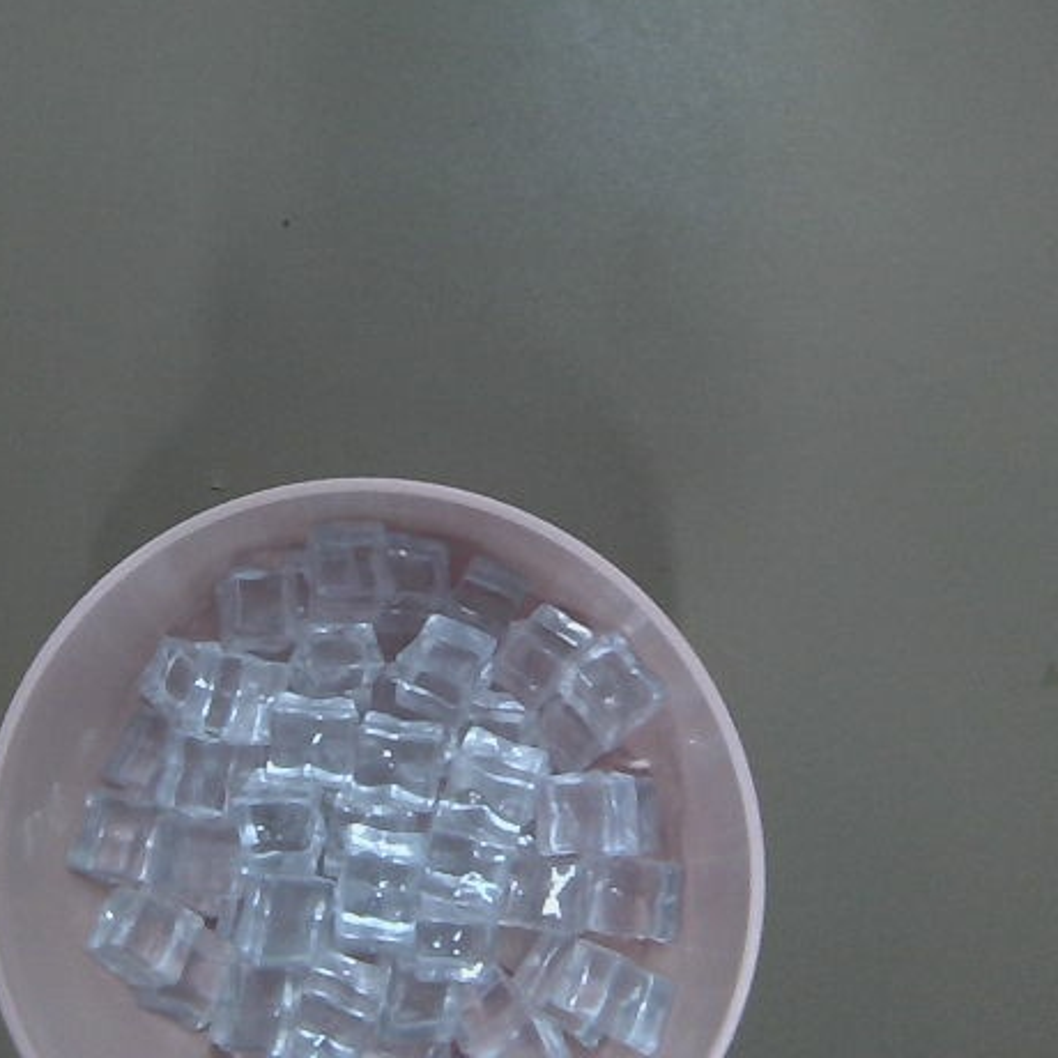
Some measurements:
The ice at (141, 941) lies at roughly 30.0 centimetres from the camera.
The camera is separated from the pink bowl by 28.5 centimetres.
The breadth of the ice at (141, 941) is about 2.8 centimetres.
